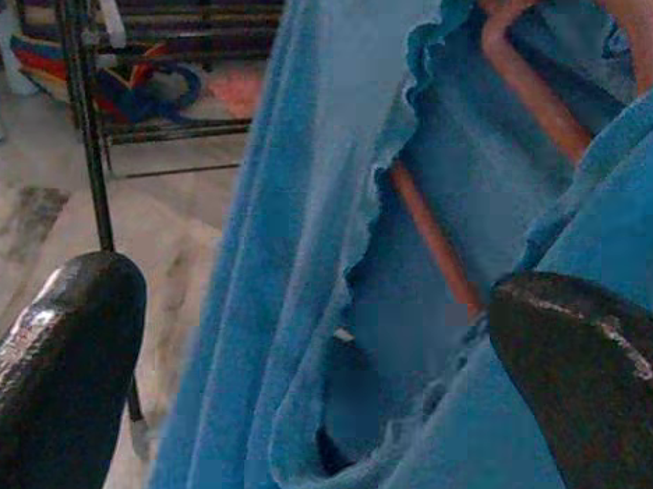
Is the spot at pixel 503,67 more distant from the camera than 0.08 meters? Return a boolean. true
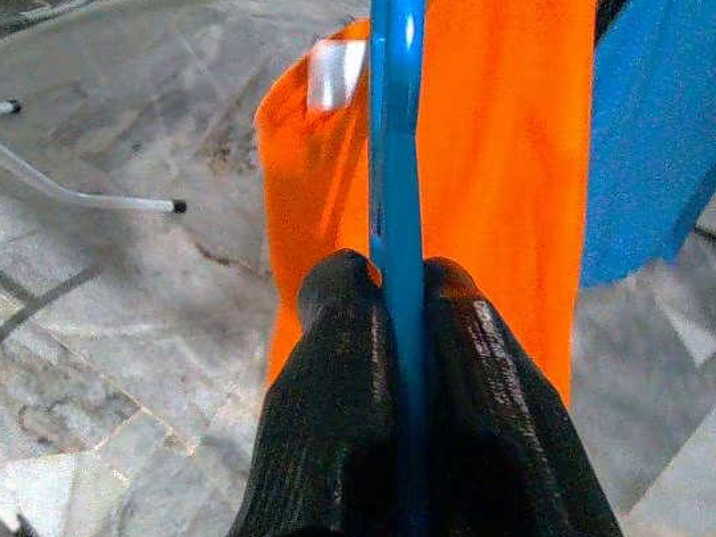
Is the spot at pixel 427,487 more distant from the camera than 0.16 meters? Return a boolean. false
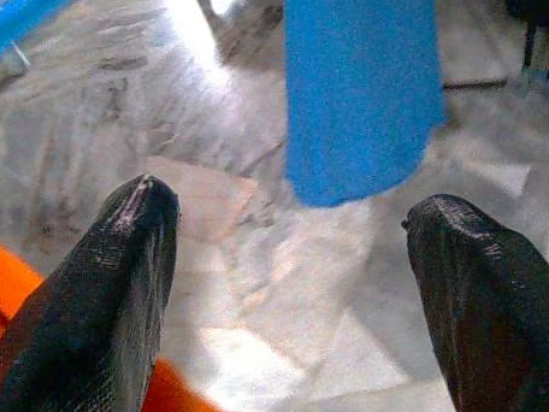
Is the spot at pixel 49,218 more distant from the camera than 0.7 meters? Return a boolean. true
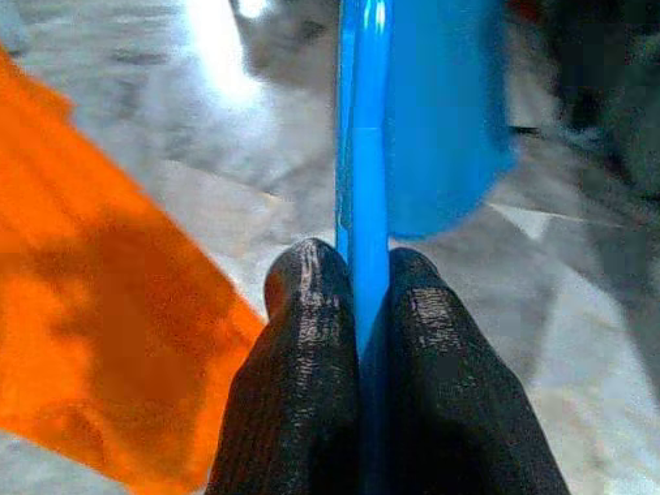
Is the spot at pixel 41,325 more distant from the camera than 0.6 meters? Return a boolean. false
